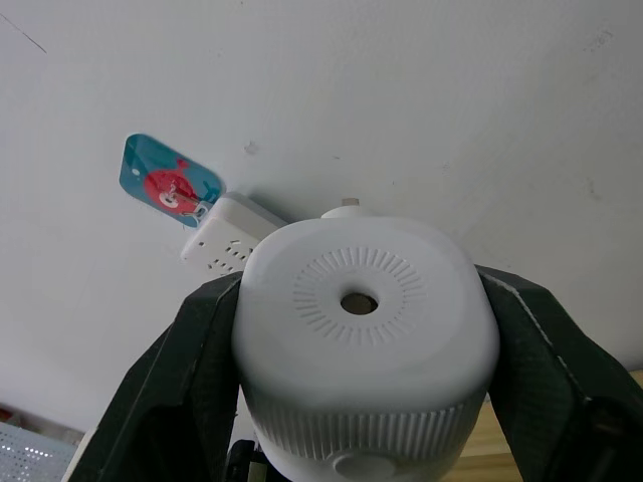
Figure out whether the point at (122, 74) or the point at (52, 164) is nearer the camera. The point at (122, 74), I think.
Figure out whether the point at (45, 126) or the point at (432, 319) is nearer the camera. The point at (432, 319), I think.
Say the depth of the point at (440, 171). The depth is 27.8 cm.
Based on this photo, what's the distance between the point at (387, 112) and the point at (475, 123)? Best guess: 5.6 cm.
